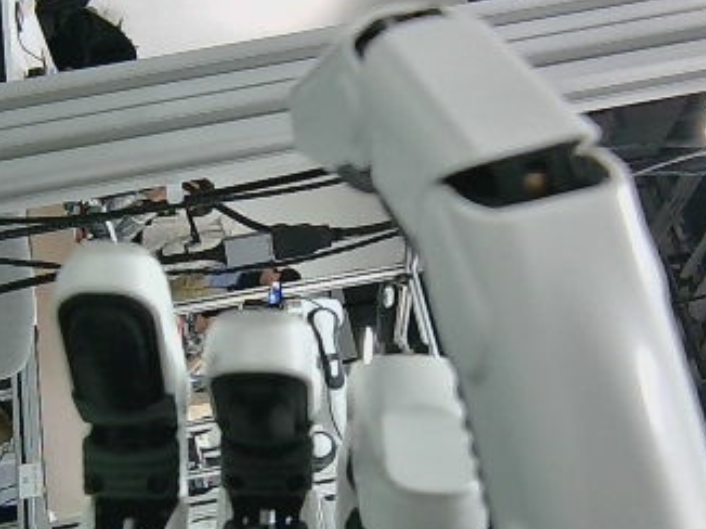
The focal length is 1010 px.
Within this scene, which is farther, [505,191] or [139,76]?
[139,76]

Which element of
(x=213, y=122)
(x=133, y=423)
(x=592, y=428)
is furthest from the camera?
(x=213, y=122)

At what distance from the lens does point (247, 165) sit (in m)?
0.513

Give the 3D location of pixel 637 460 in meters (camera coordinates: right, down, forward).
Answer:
(0.027, 0.019, 0.098)

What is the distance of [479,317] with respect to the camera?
0.354 ft

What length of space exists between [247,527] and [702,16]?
432mm

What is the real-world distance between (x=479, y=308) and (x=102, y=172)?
0.415m

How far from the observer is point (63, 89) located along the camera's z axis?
50.9 cm

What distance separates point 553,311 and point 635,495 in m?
0.020

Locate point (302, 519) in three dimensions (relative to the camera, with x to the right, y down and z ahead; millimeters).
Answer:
(-10, 50, 194)

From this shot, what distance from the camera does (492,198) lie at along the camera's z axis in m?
0.111

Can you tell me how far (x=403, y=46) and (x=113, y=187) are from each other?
40.2 cm

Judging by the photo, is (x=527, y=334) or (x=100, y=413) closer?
(x=527, y=334)

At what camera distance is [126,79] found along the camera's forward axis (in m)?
0.513

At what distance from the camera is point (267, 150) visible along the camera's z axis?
0.507 meters

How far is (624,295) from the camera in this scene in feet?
0.344

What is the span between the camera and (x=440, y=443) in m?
0.179

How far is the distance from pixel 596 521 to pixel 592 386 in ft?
0.043

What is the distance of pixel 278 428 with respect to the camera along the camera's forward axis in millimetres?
189

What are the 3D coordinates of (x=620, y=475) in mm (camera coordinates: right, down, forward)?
(26, 20, 98)

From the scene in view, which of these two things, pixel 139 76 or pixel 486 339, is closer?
pixel 486 339

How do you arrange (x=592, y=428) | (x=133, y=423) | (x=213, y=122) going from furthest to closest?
(x=213, y=122), (x=133, y=423), (x=592, y=428)

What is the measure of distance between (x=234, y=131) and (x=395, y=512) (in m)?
0.353
